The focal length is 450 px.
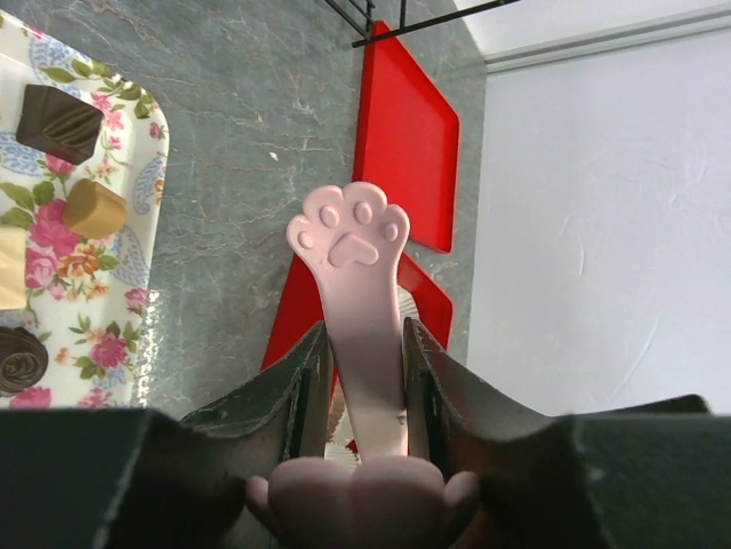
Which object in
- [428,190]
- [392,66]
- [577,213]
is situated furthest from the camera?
[577,213]

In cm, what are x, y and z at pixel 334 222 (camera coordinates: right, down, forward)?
(-0.9, -1.3, 11.1)

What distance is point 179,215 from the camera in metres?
0.263

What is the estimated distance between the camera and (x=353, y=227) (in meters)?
0.112

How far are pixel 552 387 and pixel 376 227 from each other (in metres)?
0.702

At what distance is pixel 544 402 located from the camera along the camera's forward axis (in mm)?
725

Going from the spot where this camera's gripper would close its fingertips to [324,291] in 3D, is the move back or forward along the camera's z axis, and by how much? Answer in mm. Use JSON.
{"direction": "back", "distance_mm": 29}

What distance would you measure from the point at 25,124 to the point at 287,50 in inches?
7.95

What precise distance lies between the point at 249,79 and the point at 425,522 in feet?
1.021

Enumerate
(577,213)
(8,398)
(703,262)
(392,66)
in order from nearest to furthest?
(8,398), (392,66), (703,262), (577,213)

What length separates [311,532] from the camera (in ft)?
0.206

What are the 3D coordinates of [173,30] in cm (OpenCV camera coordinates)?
(-11.4, -14.0, 25.3)

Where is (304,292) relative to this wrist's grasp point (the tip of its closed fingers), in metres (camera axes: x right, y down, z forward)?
(-0.049, -0.007, 0.184)

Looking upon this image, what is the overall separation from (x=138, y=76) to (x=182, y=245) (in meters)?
0.094

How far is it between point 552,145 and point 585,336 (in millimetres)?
327

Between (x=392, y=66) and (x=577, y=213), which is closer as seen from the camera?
(x=392, y=66)

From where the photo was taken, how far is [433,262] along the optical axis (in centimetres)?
60.3

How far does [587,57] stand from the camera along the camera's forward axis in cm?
75.5

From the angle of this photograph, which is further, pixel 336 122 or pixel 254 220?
pixel 336 122

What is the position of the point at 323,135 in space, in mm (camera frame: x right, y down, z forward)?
(-41, -119, 381)

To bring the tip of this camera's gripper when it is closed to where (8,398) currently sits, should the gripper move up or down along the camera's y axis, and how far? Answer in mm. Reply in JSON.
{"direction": "down", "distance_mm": 34}

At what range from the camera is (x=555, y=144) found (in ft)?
2.509

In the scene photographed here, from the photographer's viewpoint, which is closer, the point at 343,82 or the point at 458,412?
the point at 458,412

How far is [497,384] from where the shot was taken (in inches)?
29.97

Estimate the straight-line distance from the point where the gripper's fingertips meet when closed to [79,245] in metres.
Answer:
0.155

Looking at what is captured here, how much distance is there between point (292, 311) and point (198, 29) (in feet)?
0.630

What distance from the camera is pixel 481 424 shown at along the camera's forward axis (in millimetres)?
68
